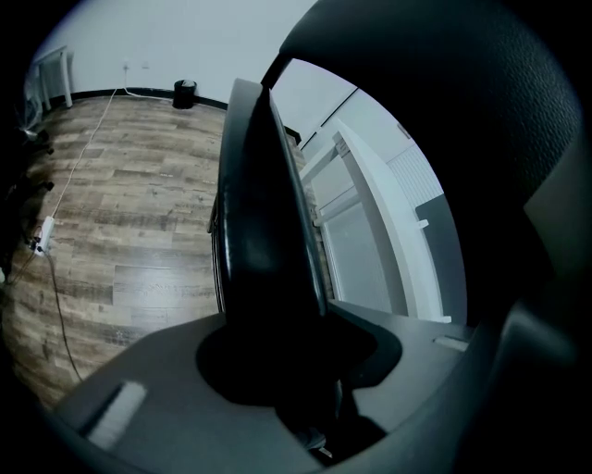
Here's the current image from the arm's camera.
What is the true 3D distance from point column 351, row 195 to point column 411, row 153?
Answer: My estimate is 0.533 meters.
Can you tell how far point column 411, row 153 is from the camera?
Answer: Somewhere near 0.663 meters.
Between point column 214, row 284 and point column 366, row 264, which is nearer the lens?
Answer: The closer one is point column 214, row 284.
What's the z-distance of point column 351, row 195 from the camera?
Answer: Around 1.056 meters.
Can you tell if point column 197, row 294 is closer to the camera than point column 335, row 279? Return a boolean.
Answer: true
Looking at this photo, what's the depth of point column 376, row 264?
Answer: That's 0.860 meters.
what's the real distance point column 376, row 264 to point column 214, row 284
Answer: It comes to 1.013 meters.
